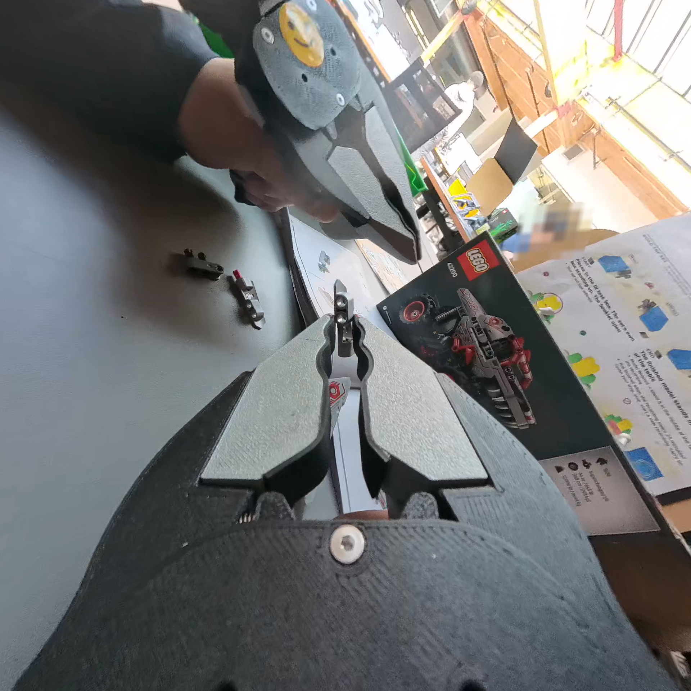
The z-distance from the camera to the red pin at [237, 274] is twenty-one centimetres.
The distance between the camera and the open instruction booklet at [325, 261] comes out to thirty-one centimetres.
The distance between the lens and the short connector at [202, 264] is nineteen centimetres.
